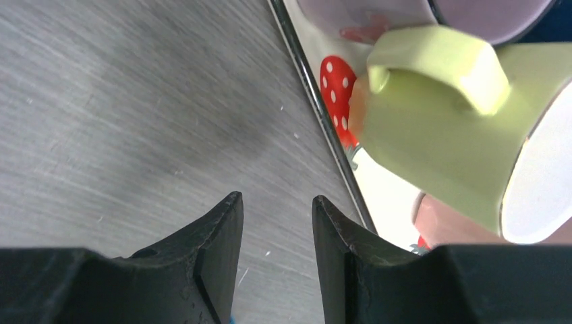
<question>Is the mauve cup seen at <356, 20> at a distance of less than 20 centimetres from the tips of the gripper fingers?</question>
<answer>yes</answer>
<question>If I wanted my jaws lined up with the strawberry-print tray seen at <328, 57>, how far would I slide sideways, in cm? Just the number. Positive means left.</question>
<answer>-3.2</answer>
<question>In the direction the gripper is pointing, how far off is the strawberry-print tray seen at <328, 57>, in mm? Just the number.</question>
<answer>82</answer>
